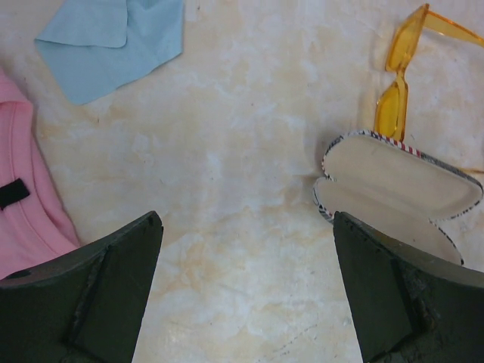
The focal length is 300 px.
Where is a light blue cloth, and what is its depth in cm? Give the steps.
Pixel: (98, 45)
Endpoints: (38, 52), (181, 52)
Span in pixels = 181 - 38 = 143 px
True span: about 11.7 cm
Depth = focal length * true span / span in pixels = 300 * 11.7 / 143 = 24.5 cm
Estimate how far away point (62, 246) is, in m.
0.226
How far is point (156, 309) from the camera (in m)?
0.253
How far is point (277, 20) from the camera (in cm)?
29.2
